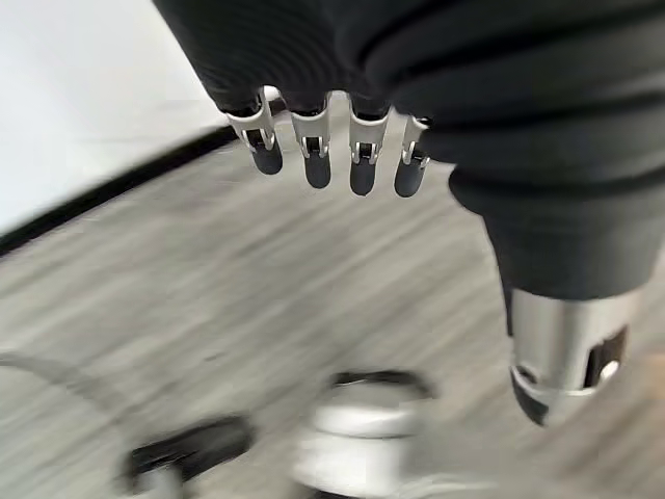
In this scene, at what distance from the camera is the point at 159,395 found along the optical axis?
52.2 centimetres

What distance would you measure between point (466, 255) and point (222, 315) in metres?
0.462

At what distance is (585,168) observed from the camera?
0.048m

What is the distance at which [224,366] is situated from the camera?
54.2cm

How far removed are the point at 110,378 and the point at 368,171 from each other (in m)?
0.549

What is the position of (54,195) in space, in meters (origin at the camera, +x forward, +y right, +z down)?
(0.489, -0.427, -0.108)

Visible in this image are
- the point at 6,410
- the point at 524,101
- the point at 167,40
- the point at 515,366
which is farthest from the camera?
the point at 6,410

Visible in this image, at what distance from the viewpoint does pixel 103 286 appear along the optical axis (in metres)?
0.525

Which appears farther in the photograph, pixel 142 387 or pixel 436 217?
pixel 436 217

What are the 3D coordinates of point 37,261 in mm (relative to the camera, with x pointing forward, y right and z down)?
(513, -475, -10)

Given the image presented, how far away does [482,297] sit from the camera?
0.628 metres

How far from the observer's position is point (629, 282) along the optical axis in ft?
0.198

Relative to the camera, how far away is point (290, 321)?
22.28 inches

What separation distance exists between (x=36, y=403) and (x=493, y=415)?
754mm

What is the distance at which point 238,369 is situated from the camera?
1.787ft

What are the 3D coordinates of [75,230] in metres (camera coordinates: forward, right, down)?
(0.525, -0.425, -0.060)

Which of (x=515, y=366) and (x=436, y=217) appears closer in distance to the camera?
(x=515, y=366)

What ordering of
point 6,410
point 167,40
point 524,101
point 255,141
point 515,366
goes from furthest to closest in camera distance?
point 6,410
point 167,40
point 255,141
point 515,366
point 524,101

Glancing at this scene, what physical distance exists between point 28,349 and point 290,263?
16.50 inches

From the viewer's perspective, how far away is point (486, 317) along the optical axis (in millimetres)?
625

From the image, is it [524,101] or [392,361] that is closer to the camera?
[524,101]

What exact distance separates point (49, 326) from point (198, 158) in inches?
13.96

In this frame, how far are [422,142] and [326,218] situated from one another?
539mm
